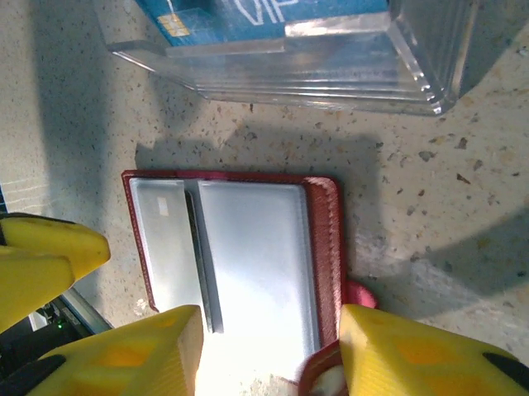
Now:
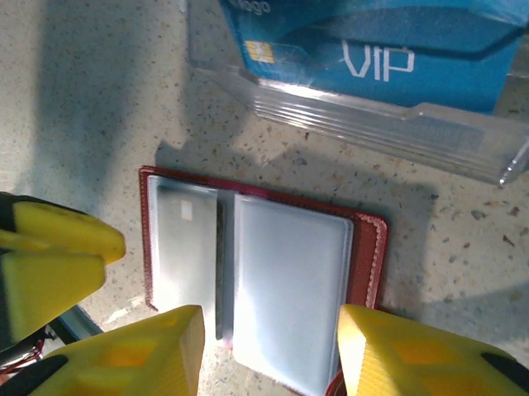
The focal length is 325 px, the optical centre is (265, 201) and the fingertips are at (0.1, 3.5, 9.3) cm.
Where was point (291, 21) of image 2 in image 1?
out of view
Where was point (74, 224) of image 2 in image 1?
[59, 233]
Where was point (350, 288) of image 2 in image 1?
[314, 260]
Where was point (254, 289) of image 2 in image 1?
[230, 276]
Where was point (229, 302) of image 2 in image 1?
[214, 294]
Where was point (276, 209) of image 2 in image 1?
[234, 188]
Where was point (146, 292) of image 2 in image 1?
[148, 295]
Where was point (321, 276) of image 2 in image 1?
[285, 252]
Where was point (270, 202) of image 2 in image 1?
[229, 183]
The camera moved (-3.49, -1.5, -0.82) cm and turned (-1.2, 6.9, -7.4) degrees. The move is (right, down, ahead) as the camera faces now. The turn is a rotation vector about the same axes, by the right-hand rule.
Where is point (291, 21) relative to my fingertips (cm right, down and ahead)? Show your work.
Same point in image 1: out of view, so can't triangulate
Depth by eye ~ 9.6 cm
Right of the camera = (x - centre x) * depth / focal length = (291 - 265) * 9.6 / 325 = 0.8 cm
Down from the camera = (y - centre y) * depth / focal length = (21 - 201) * 9.6 / 325 = -5.3 cm
Offset = (right, down, depth) - fingertips = (0.8, -5.3, 9.6) - (0.1, 3.5, 9.3) = (0.7, -8.8, 0.3) cm
Between the fingers? no
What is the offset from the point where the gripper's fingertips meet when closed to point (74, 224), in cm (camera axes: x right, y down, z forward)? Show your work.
Same point in image 1: (59, 233)
Lens distortion: small
Corrected for the turn = (59, 233) rotated by (1.2, -6.9, 7.4) degrees = (-3, 197)
Parallax in x = -3 - 74 = -77 px
Pixels from centre = -3 - 265 = -268 px
Depth = (focal length * move right - pixels from centre * move ahead) / parallax = (325 * (-3.49) - (-268) * (-0.82)) / (-77) = (-1134.25 - 219.76) / (-77) = -1354.01 / (-77) = 17.6 cm
Right of the camera = (x - centre x) * depth / focal length = (74 - 265) * 17.6 / 325 = -10.3 cm
Down from the camera = (y - centre y) * depth / focal length = (224 - 201) * 17.6 / 325 = 1.2 cm
Offset = (right, down, depth) - fingertips = (-10.3, 1.2, 17.6) - (0.1, 3.5, 9.3) = (-10.4, -2.3, 8.3) cm
Between the fingers? no
